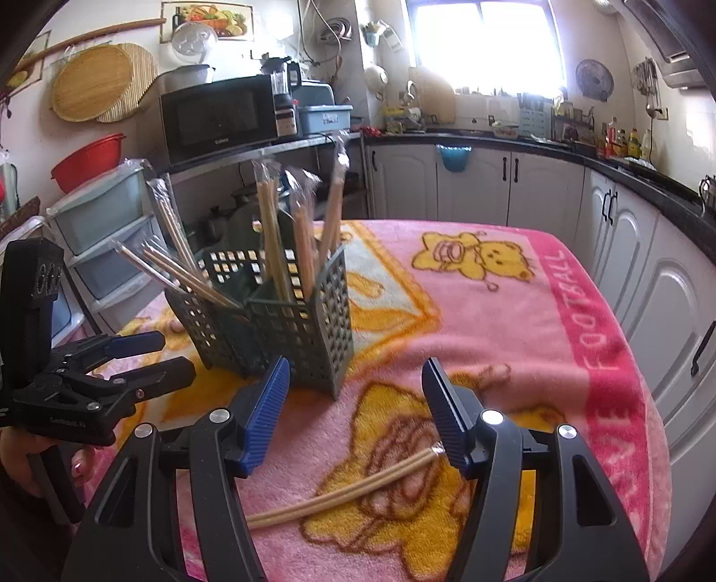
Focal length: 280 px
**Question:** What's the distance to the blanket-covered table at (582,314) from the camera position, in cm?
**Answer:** 27.7 cm

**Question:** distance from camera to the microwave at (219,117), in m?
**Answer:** 0.668 m

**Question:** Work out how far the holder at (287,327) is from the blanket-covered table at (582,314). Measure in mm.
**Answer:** 366 mm

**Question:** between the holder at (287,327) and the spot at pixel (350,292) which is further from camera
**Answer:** the spot at pixel (350,292)

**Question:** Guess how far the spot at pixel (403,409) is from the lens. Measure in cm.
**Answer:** 22.2 cm

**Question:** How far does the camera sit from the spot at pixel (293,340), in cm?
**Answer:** 21.3 cm

